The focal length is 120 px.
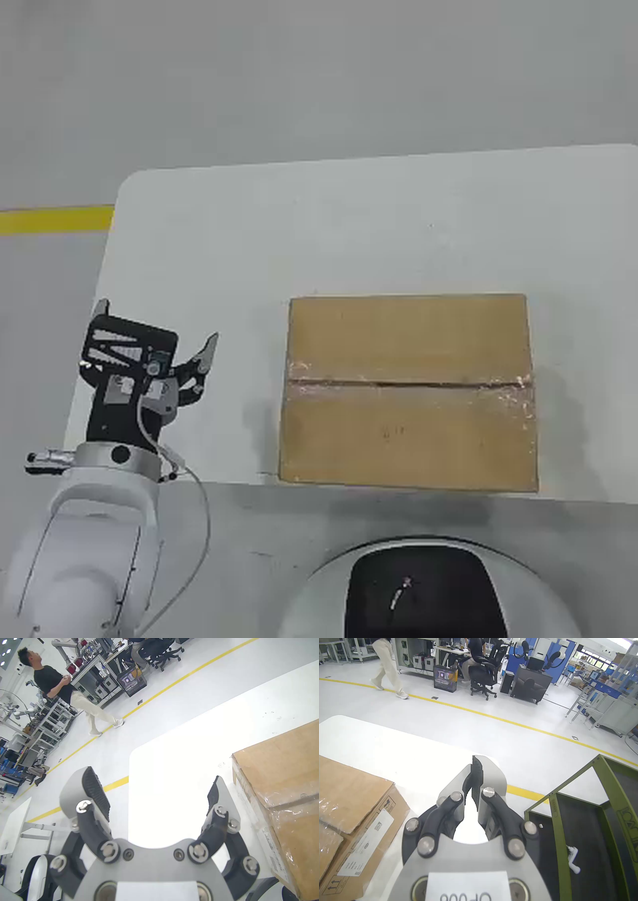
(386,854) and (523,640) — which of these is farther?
(523,640)

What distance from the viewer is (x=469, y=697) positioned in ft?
8.449

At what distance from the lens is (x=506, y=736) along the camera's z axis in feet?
6.104

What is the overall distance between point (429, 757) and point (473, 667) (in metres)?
2.846

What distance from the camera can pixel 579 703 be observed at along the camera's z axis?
2656 mm

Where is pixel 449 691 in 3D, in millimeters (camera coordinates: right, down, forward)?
(-522, -1656, 2600)

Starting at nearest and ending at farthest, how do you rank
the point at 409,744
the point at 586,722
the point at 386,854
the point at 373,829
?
the point at 373,829 < the point at 386,854 < the point at 409,744 < the point at 586,722

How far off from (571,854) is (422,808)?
27.74 inches

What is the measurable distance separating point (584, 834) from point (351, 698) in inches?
130.68

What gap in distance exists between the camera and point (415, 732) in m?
1.570

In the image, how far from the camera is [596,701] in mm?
2877

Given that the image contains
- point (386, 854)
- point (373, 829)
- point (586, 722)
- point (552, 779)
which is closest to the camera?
point (373, 829)

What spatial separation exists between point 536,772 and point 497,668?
2298 millimetres

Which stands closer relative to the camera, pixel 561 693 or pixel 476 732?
pixel 476 732

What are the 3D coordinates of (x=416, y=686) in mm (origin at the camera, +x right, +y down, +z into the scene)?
(-1229, -1712, 2489)

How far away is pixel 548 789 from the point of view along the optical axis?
1.340 meters

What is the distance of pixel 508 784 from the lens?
4.238ft

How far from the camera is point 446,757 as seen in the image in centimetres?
55.3

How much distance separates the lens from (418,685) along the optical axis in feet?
8.352

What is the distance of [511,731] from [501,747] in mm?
518

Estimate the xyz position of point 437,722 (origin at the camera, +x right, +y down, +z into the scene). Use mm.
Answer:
(-545, -658, 1793)

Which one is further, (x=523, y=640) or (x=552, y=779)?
(x=523, y=640)

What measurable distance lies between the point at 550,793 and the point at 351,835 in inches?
35.98
